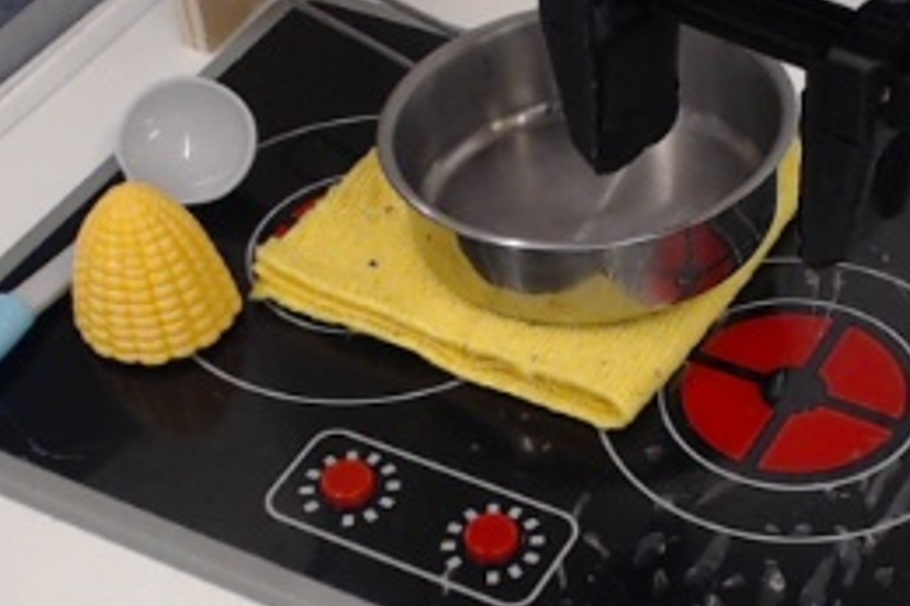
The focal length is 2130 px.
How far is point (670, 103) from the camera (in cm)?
44.9
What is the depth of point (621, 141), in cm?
44.1
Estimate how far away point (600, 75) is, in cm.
42.5
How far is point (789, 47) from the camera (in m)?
0.40
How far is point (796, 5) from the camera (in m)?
0.40
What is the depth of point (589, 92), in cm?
42.6
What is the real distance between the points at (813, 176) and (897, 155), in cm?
2.4
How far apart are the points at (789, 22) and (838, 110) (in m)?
0.02
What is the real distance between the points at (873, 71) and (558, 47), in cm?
7.6
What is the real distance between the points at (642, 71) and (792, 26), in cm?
5.1
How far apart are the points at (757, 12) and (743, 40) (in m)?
0.008
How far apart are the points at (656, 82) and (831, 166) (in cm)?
6.3
